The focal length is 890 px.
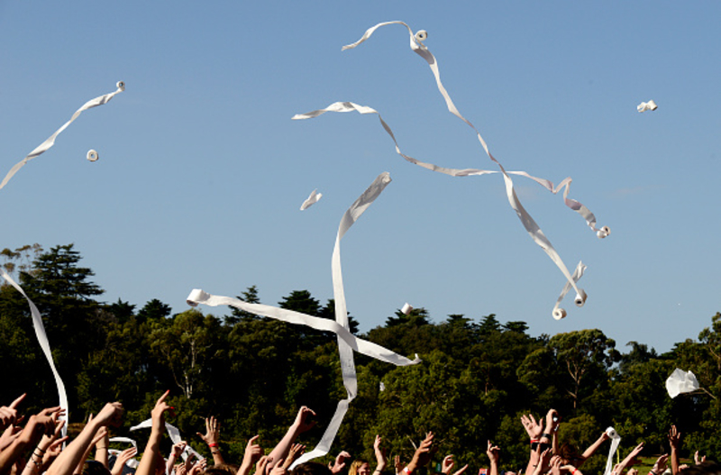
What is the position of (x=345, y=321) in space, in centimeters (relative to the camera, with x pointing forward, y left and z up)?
(653, 11, -61)

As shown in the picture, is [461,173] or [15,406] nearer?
[15,406]

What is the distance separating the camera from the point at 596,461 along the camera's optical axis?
60812 mm

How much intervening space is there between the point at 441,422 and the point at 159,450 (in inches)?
2210

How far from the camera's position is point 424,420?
200 ft

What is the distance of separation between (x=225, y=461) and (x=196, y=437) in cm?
6209

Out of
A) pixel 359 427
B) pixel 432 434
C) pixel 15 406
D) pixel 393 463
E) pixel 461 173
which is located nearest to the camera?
pixel 15 406

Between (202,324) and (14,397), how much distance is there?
16.5m

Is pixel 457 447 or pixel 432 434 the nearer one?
pixel 432 434

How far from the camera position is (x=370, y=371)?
76.6 metres

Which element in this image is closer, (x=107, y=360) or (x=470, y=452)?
(x=470, y=452)

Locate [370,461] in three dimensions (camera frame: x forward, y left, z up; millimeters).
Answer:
(62406, -726, -15665)

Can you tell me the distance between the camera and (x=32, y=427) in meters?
4.68

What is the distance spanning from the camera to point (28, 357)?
6600 cm

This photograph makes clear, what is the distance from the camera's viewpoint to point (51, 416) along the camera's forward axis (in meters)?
5.04

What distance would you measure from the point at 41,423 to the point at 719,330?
70524 millimetres

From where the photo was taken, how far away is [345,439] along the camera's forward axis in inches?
2680

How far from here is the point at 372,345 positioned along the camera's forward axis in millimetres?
6203

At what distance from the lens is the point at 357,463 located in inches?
368

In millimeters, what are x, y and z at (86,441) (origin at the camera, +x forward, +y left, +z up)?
(4918, 1511, -1125)

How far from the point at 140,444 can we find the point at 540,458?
63945 mm

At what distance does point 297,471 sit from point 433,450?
4285 millimetres

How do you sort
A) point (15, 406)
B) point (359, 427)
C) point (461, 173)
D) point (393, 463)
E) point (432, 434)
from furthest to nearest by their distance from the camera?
point (359, 427) > point (393, 463) > point (432, 434) > point (461, 173) > point (15, 406)
